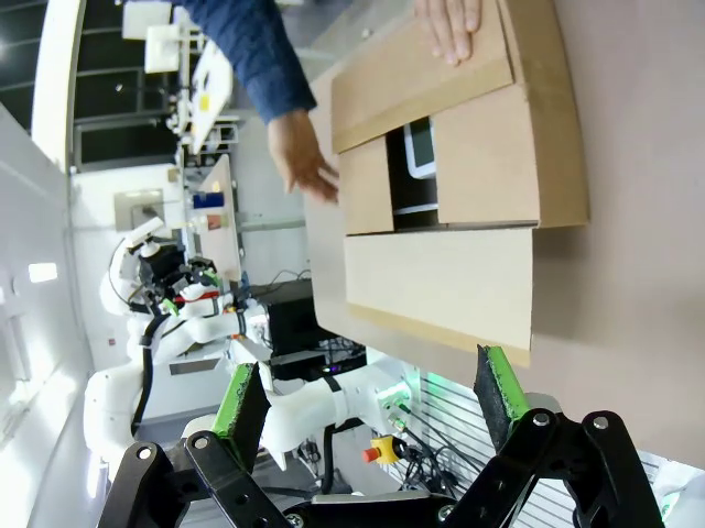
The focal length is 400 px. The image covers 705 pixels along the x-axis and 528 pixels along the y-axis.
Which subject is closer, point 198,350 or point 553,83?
point 553,83

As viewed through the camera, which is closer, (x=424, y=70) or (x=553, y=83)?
(x=553, y=83)

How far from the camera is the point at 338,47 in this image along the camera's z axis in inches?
89.91

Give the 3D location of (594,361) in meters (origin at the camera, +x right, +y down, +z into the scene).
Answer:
(0.262, 0.096, 0.375)

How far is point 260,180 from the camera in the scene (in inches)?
139.31

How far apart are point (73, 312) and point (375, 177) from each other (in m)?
5.431

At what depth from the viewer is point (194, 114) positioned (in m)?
2.396

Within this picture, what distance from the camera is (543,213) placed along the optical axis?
1.030ft

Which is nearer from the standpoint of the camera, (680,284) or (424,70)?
(680,284)

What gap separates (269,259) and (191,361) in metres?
1.647

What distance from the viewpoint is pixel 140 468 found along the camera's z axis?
0.087 meters

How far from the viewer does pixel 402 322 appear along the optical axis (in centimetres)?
50.5

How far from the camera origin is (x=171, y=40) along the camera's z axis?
3747 millimetres

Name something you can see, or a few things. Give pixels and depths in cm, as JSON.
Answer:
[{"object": "box", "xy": [485, 165], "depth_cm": 35.0}]

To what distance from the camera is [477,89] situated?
33.8 cm

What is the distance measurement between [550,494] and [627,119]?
62.9 cm

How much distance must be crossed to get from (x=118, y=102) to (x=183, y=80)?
1.687 meters

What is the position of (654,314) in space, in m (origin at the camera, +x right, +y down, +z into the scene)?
(0.289, 0.039, 0.307)
